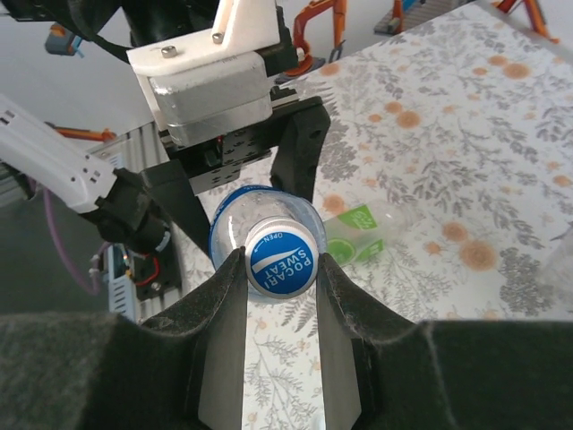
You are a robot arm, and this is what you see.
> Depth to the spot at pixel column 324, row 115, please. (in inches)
7.7 in
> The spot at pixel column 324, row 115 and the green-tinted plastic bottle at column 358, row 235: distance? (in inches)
10.4 in
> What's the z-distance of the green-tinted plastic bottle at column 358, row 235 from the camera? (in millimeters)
438 mm
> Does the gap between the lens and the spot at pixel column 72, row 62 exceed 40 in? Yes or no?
no
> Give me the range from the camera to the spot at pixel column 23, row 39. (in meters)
0.574 m
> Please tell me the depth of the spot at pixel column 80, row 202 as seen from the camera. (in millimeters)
436 mm
